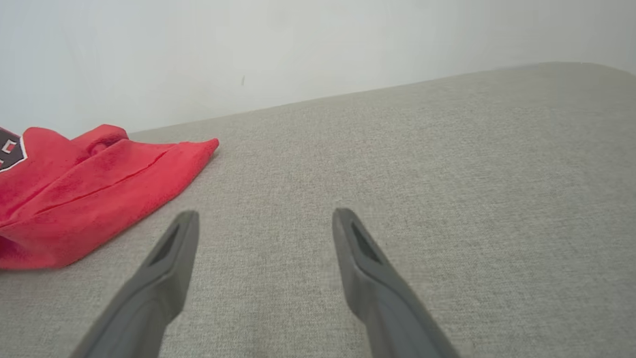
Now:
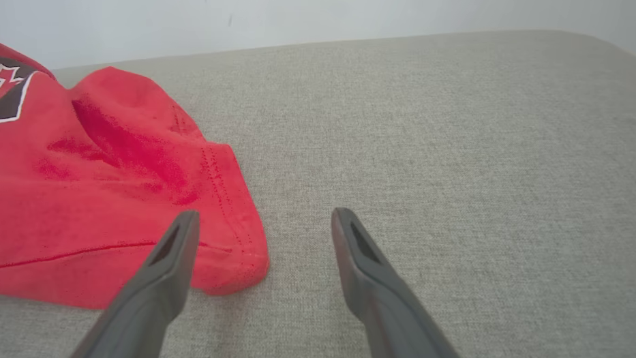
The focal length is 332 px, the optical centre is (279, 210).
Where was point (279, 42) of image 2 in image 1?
[291, 96]
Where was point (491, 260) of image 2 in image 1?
[543, 322]
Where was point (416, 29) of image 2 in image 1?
[422, 72]
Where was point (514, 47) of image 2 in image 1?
[525, 87]
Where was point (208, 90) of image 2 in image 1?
[235, 158]
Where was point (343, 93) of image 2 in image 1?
[365, 152]
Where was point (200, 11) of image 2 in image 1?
[216, 76]
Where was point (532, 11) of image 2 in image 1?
[534, 43]
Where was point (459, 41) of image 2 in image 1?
[469, 86]
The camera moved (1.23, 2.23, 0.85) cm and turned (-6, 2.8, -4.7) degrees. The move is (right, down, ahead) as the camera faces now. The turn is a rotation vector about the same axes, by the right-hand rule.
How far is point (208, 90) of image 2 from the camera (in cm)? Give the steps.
Same point in image 1: (235, 158)
Lens distortion: small
With the camera's turn undone = (235, 158) rotated by (6, -2.8, 4.7) degrees = (223, 117)
Disparity in y = 117 - 90 = 27 px
Pixels from centre = 117 - 210 = -93 px
Depth = (focal length * move down - pixels from centre * move ahead) / disparity = (332 * 2.23 - (-93) * 0.85) / 27 = (740.36 - (-79.05)) / 27 = 819.41 / 27 = 30.3 cm
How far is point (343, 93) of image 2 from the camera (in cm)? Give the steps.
Same point in image 1: (365, 152)
Lens distortion: small
With the camera's turn undone = (365, 152) rotated by (6, -2.8, 4.7) degrees = (356, 123)
Disparity in y = 123 - 93 = 30 px
Pixels from centre = 123 - 210 = -87 px
Depth = (focal length * move down - pixels from centre * move ahead) / disparity = (332 * 2.23 - (-87) * 0.85) / 30 = (740.36 - (-73.95)) / 30 = 814.31 / 30 = 27.1 cm
